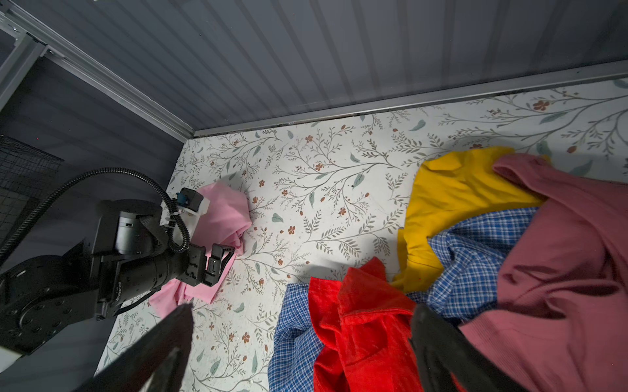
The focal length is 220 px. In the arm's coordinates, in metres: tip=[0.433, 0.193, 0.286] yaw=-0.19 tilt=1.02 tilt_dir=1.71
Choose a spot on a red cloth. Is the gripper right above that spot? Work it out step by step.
Red cloth: at (360, 312)
Going straight down, the gripper lands at: (372, 312)
Offset right in the image ≈ -0.011 m
Offset up in the image ≈ 0.000 m
Image right, in the arm's axes = (cos(yaw), sin(yaw)) = (cos(-0.19), sin(-0.19)) = (0.982, -0.189)
Image up, in the arm's axes = (-sin(yaw), cos(yaw)) = (0.189, 0.982)
Move = offset right × image right + offset up × image up = -0.011 × (0.982, -0.189) + 0.000 × (0.189, 0.982) = (-0.011, 0.002) m
Goal = tip + move = (0.433, 0.193) + (-0.011, 0.002) = (0.422, 0.195) m
Length of the move = √((-0.011)² + 0.002²) = 0.011 m
Lined up (within 0.02 m)? 0.011 < 0.02, so yes
